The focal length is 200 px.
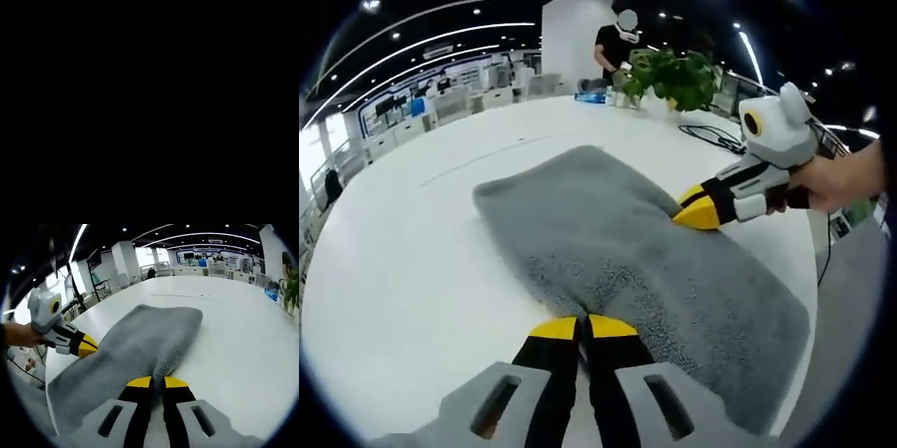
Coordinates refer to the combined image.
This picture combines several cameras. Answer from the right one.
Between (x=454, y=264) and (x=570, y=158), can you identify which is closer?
(x=454, y=264)

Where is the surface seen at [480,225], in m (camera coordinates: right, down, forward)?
(-0.118, -0.002, 0.187)

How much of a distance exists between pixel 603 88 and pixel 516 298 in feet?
2.76

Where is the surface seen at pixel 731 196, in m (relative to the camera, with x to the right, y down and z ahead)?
(0.127, -0.028, 0.146)

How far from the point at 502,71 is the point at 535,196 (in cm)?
350.9

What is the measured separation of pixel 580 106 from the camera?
65.1cm

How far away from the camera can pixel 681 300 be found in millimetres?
123

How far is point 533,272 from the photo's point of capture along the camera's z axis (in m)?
0.13

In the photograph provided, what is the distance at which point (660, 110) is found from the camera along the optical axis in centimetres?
62.1

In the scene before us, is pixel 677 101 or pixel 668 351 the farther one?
pixel 677 101

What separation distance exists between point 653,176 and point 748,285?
0.20m

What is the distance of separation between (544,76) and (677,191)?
2.82m

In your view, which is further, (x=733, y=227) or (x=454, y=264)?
(x=733, y=227)

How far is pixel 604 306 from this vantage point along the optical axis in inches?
4.73

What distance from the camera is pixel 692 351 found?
9.6cm

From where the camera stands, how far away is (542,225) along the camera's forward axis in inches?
6.74

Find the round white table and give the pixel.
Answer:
(402,280)

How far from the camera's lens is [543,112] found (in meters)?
0.57
